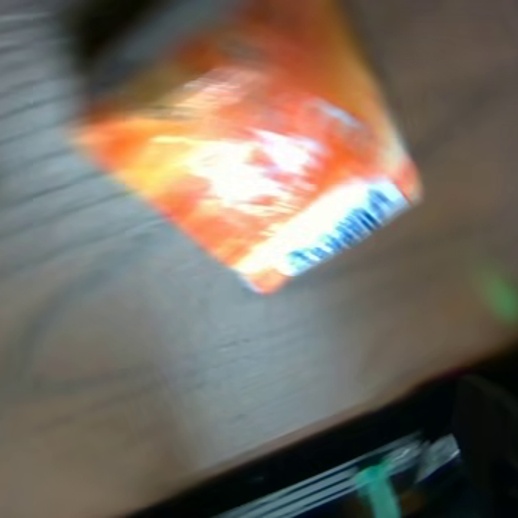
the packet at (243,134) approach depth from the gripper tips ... 3 cm
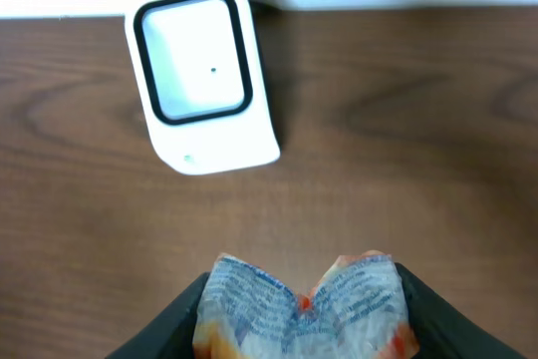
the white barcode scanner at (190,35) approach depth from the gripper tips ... 16 cm
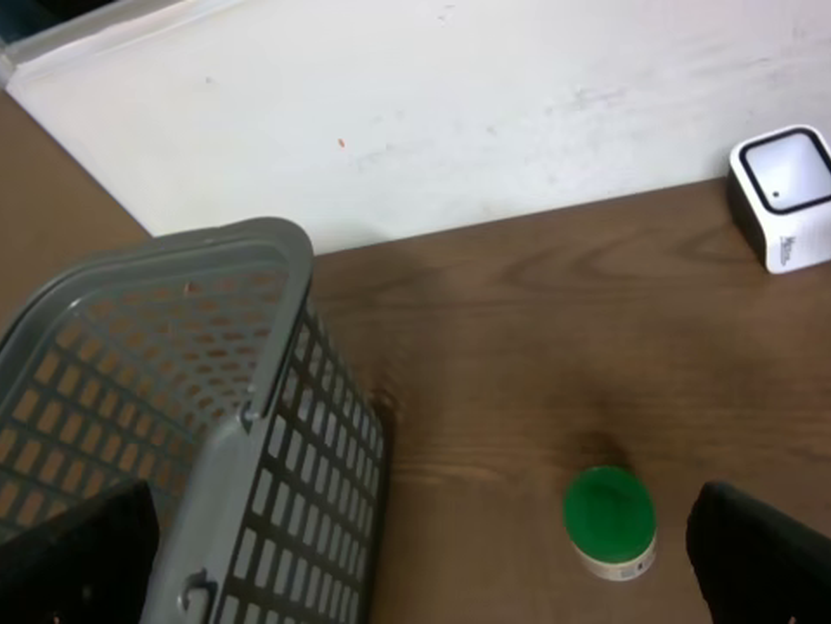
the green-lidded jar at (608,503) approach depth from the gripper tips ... 24 cm
